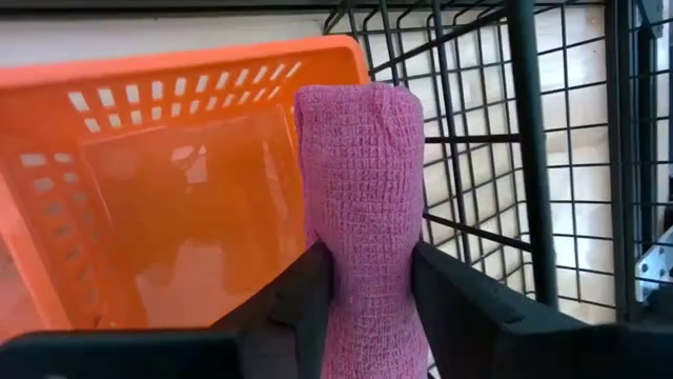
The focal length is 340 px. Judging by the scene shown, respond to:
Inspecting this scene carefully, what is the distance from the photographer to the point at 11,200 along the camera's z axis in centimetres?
8.1

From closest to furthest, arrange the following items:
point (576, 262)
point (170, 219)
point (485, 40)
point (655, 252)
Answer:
1. point (170, 219)
2. point (485, 40)
3. point (576, 262)
4. point (655, 252)

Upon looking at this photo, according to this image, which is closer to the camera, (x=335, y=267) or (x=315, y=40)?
(x=335, y=267)

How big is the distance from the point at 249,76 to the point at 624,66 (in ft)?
1.325

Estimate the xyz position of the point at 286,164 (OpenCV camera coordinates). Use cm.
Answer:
(-2.7, -1.5, 17.6)

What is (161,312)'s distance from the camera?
0.149 m

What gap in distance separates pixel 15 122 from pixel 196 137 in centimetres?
6.7

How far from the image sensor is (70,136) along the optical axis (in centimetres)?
11.9

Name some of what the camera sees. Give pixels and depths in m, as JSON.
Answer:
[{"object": "pink tube", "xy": [363, 190], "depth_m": 0.090}]

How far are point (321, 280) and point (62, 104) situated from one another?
0.286 feet

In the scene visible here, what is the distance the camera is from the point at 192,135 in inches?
5.95

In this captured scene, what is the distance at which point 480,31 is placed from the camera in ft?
0.811

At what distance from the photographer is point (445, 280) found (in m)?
0.078

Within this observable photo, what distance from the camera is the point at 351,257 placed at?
0.307ft

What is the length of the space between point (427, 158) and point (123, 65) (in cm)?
18.3

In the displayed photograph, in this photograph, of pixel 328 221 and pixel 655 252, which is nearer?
pixel 328 221

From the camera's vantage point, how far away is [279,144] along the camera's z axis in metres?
0.173

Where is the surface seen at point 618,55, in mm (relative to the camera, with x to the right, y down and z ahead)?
(285, -140, 343)
